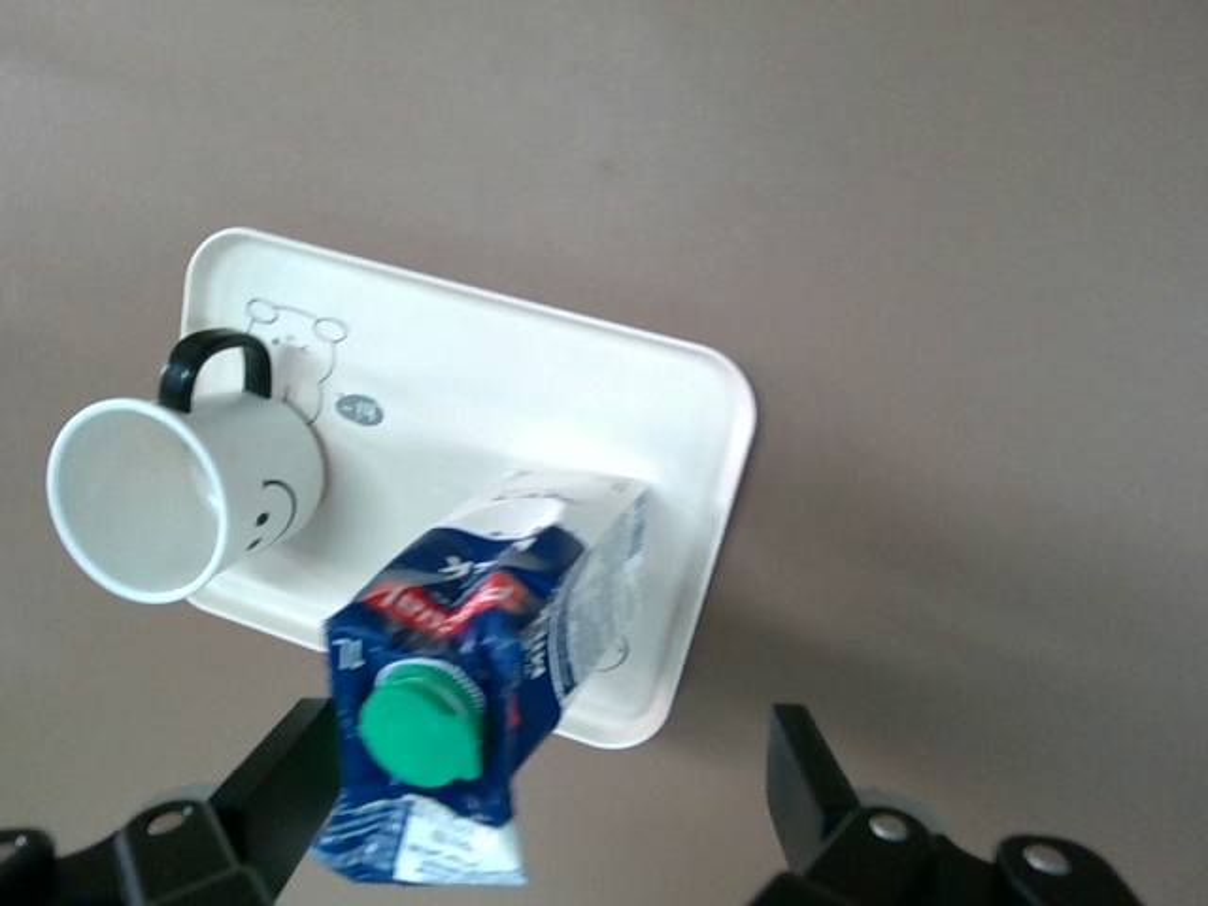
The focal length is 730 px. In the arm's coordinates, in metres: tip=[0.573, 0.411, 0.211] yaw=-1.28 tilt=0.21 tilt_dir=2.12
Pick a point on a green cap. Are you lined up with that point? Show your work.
Green cap: pixel (421, 718)
Going straight down, the gripper lands at: (669, 504)
Gap right in the picture ≈ -0.042 m
Gap up in the picture ≈ -0.011 m
Picture right, in the arm's axes = (cos(yaw), sin(yaw)) = (cos(-1.28), sin(-1.28)) = (0.287, -0.958)
Picture up, in the arm's axes = (-sin(yaw), cos(yaw)) = (0.958, 0.287)
Move = gap right × picture right + gap up × picture up = -0.042 × (0.287, -0.958) + (-0.011) × (0.958, 0.287) = (-0.023, 0.037) m
New position = tip + move = (0.573, 0.411) + (-0.023, 0.037) = (0.550, 0.448) m
Length of the move = √((-0.023)² + 0.037²) = 0.044 m
Lined up (within 0.02 m)? 0.044 ≥ 0.02, so no
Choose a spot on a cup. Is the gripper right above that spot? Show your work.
Cup: pixel (170, 489)
Going straight down, the gripper lands at: (669, 504)
Gap right in the picture ≈ -0.269 m
Gap up in the picture ≈ 0.004 m
Picture right, in the arm's axes = (cos(yaw), sin(yaw)) = (cos(-1.28), sin(-1.28)) = (0.287, -0.958)
Picture up, in the arm's axes = (-sin(yaw), cos(yaw)) = (0.958, 0.287)
Move = gap right × picture right + gap up × picture up = -0.269 × (0.287, -0.958) + 0.004 × (0.958, 0.287) = (-0.073, 0.259) m
New position = tip + move = (0.573, 0.411) + (-0.073, 0.259) = (0.500, 0.670) m
Length of the move = √((-0.073)² + 0.259²) = 0.269 m
Lined up (within 0.02 m)? 0.269 ≥ 0.02, so no
